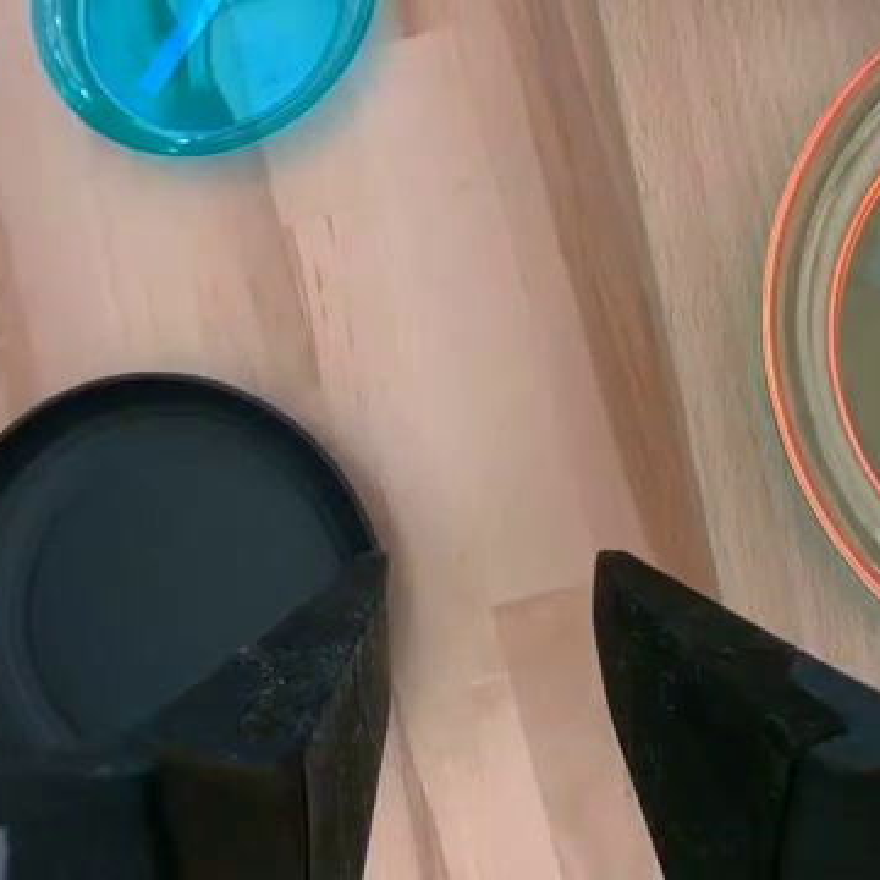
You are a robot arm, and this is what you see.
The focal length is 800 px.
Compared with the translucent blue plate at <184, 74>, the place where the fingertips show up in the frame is lower.
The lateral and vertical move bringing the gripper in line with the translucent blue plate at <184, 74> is 4.6 in left and 3.5 in up.
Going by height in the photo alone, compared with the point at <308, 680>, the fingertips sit higher.
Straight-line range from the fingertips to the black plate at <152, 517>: 10.2 in.
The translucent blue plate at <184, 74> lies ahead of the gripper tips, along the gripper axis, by 11.3 in.
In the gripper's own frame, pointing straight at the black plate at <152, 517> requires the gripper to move down.
